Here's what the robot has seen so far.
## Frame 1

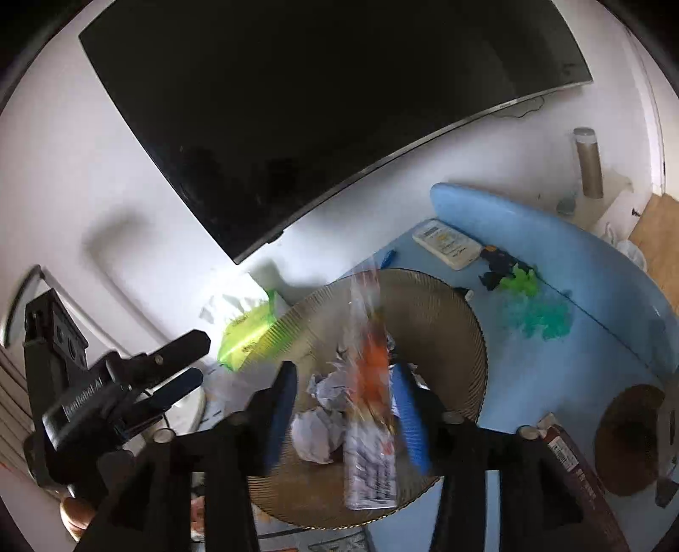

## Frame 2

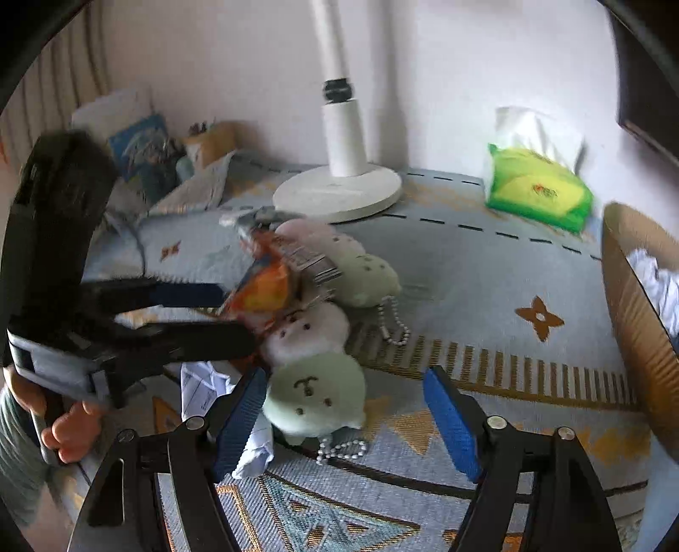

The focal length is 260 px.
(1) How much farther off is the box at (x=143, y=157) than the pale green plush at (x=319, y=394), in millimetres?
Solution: 270 mm
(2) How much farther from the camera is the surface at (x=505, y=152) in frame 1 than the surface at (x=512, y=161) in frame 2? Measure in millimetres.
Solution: 201 mm
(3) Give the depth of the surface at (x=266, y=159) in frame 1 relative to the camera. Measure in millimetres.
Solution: 263 mm
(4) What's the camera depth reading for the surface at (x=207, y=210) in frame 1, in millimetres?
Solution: 276 mm
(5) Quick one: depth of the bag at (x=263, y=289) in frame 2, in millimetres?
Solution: 118 mm
